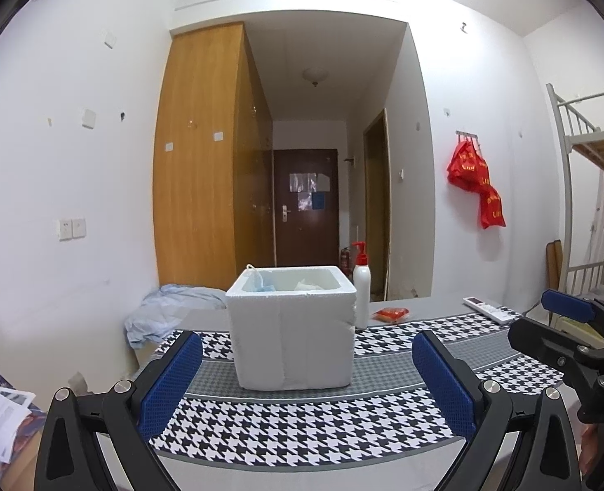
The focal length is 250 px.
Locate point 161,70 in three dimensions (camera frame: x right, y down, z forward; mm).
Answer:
(-1032, -1299, 1327)

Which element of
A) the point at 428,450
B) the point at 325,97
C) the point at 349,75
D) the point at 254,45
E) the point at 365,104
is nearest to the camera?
the point at 428,450

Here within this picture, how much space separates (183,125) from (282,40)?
118.5 centimetres

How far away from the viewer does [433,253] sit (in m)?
1.48

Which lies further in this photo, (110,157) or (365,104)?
(365,104)

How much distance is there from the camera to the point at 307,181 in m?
3.98

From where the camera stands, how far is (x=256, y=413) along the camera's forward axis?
291mm

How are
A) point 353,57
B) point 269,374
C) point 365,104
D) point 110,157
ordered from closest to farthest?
point 269,374
point 110,157
point 353,57
point 365,104

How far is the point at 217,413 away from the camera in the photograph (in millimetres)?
287

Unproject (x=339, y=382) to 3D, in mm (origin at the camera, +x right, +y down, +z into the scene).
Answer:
(56, 208, 344)

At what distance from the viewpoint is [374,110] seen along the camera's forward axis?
7.907 ft

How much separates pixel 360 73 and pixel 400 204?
1.54 meters

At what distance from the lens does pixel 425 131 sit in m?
1.44

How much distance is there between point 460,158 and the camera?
4.304 ft

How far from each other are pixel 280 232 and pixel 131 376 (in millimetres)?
3204

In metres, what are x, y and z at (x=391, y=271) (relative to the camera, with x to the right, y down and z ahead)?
(0.827, 0.233, 2.231)

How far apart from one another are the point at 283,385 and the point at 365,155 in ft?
9.72

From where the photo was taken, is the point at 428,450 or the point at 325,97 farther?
the point at 325,97

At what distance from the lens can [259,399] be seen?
1.058ft

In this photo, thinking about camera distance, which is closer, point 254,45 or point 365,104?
point 254,45

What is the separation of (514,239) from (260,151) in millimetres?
2628

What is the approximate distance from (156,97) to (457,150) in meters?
2.07

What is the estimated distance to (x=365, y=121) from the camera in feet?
9.17
